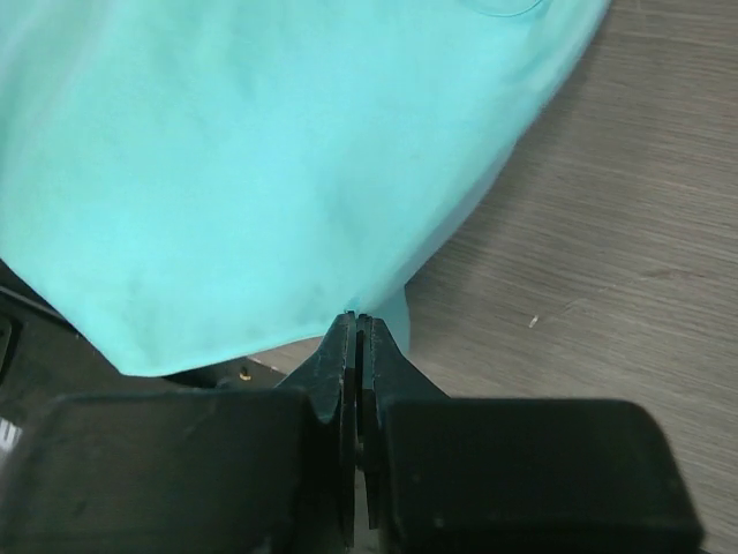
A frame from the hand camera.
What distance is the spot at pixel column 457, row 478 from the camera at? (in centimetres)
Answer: About 3.1 cm from the camera.
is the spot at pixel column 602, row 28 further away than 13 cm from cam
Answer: Yep
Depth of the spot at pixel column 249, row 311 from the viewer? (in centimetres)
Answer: 32.2 cm.
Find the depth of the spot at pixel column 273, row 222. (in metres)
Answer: Around 0.321 m.
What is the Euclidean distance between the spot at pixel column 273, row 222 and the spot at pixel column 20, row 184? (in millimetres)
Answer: 233 mm
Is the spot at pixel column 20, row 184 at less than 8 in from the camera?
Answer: Nope
